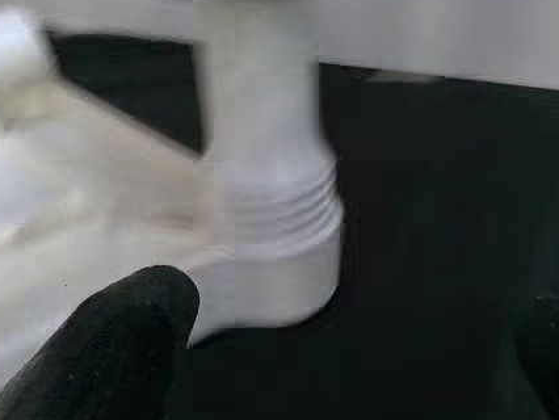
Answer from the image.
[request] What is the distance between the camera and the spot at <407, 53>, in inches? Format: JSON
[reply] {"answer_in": 18.9}
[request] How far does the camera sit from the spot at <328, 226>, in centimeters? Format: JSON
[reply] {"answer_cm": 21.3}
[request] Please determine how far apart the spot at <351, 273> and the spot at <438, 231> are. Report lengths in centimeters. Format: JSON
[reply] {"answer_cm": 5.8}
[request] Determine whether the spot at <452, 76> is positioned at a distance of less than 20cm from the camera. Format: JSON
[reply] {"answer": false}
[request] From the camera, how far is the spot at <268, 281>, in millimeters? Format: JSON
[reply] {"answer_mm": 213}
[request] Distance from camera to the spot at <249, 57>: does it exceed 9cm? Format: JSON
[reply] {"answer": true}
